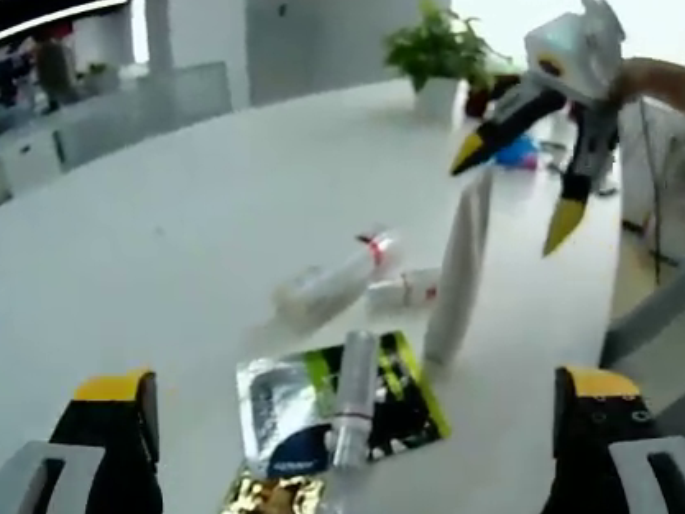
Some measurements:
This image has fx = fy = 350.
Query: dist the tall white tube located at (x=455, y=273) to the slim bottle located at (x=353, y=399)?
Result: 11.8 centimeters
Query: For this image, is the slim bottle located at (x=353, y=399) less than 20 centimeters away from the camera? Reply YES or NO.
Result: NO
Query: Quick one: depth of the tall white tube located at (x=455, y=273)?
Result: 21.6 centimeters
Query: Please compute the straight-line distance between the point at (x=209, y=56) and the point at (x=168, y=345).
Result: 263.4 centimeters
